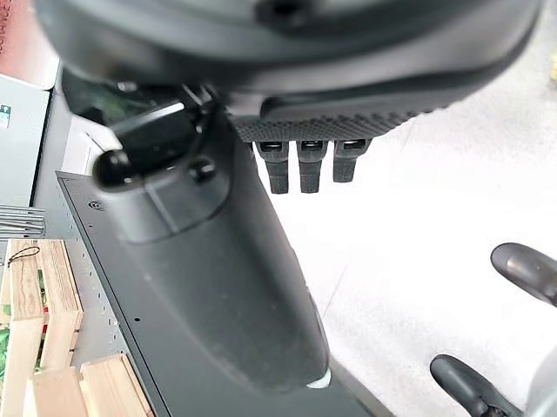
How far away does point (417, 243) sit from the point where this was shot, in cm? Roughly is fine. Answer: 55
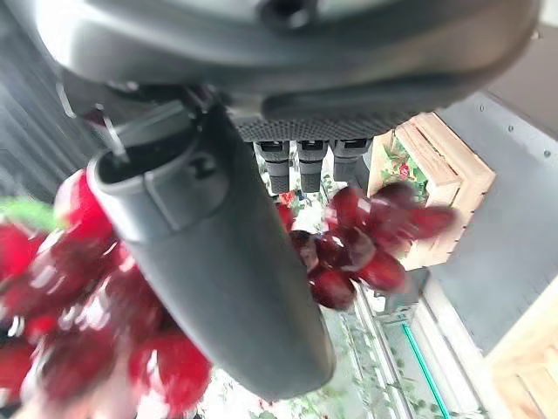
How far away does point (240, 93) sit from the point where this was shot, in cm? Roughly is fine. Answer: 5
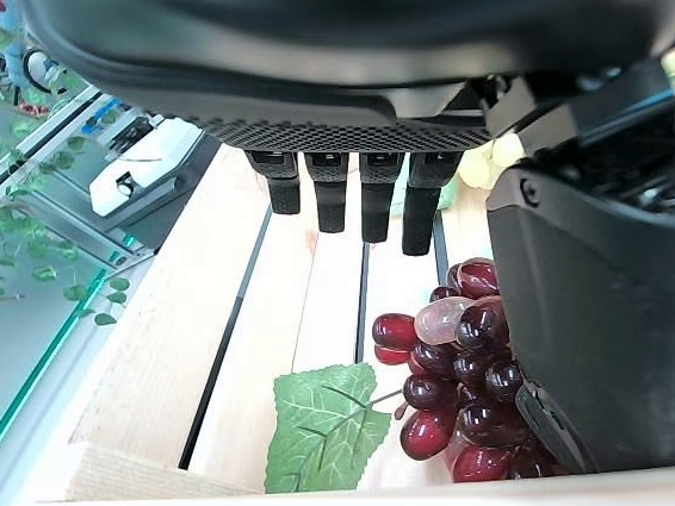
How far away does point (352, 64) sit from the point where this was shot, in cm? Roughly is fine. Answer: 5
